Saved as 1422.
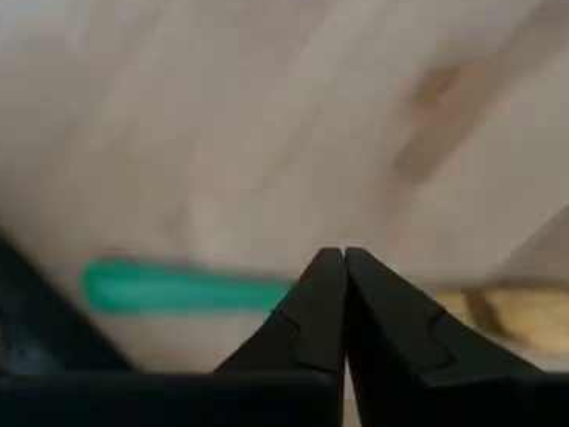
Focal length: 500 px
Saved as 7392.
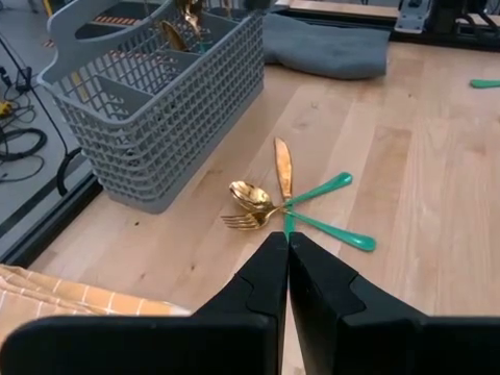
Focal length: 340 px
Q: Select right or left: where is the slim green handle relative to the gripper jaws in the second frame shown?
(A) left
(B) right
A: B
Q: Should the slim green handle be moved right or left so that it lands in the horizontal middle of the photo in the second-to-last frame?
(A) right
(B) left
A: A
